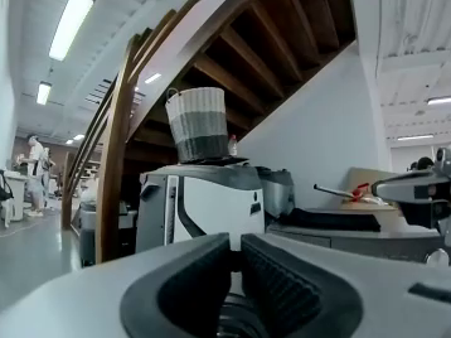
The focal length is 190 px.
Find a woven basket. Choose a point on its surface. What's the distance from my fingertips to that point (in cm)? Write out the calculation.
Where the fingertips would meet: pixel (247, 230), depth ≈ 11.0 cm
Woven basket: pixel (195, 111), depth ≈ 106.7 cm
Forward = object depth - fingertip depth = 106.7 - 11.0 = 95.7 cm
Right of the fingertips ≈ -22.7 cm
Down from the fingertips ≈ -23.6 cm
Straight-line distance = √(forward² + right² + down²) = √(95.7² + (-22.7)² + (-23.6)²) = 101.1 cm
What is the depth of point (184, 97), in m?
1.065
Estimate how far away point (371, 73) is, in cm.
195.2
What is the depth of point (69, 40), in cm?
140.1
